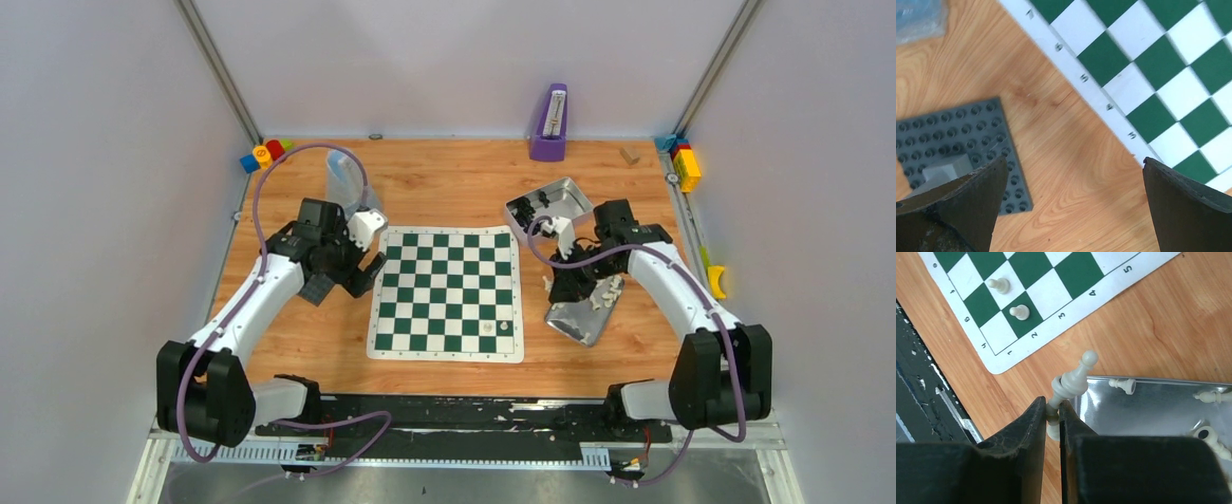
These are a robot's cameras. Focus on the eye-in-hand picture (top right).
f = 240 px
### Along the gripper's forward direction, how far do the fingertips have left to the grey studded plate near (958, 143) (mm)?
64 millimeters in the pointing direction.

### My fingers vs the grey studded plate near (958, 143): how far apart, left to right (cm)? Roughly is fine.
Maybe 12 centimeters to the left.

